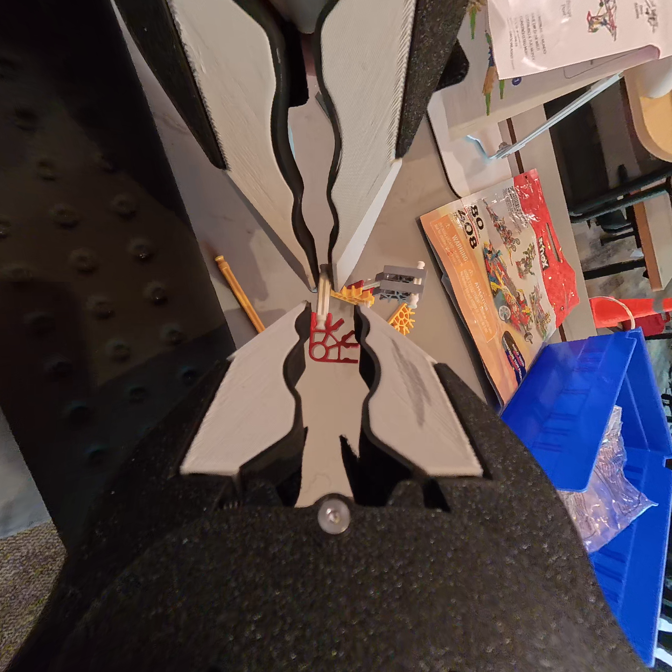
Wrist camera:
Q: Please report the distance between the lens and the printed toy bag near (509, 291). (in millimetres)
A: 381 mm
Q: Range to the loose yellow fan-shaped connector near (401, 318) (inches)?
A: 10.5 in
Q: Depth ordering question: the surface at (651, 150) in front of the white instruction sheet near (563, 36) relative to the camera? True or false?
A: false
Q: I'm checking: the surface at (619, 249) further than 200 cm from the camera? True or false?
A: true
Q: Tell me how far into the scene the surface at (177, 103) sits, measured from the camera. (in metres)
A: 0.087 m
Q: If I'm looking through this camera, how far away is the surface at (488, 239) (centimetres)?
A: 36.7 cm
